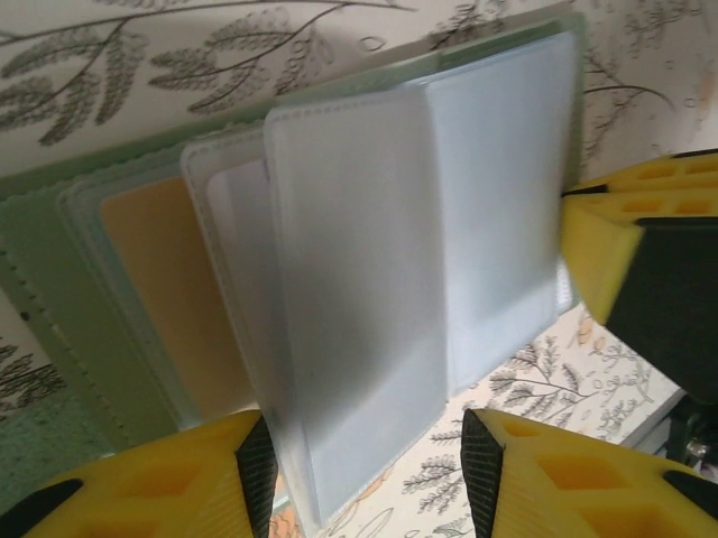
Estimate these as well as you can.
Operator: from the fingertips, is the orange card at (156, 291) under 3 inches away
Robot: yep
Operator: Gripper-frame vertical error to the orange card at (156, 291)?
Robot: up by 1.1 inches
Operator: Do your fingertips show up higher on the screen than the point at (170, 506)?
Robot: yep
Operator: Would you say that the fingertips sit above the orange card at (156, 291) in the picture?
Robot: nope
